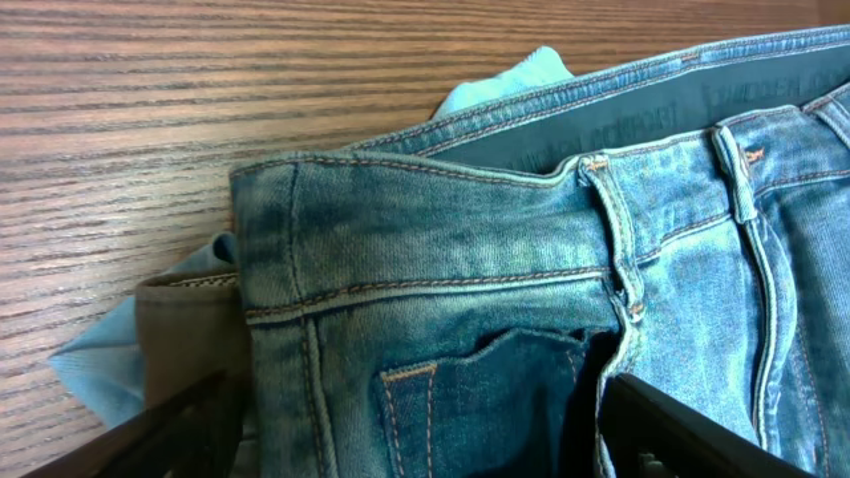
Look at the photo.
Prompt: For this frame, decide whether the end effector is aligned with the pocket located at (476, 406) to within 3 cm. Write 1 for yes and 0 for no.
Response: 1

Prompt: the move, not forward, that aims the claw at the jeans located at (586, 233)? Answer in cm. A rough figure will do.
Response: Right 5 cm, then up 2 cm

Prompt: How far past the fingertips, in the pointing direction, is the jeans located at (586, 233)? Answer in cm. A rough figure will do.
Response: Around 4 cm

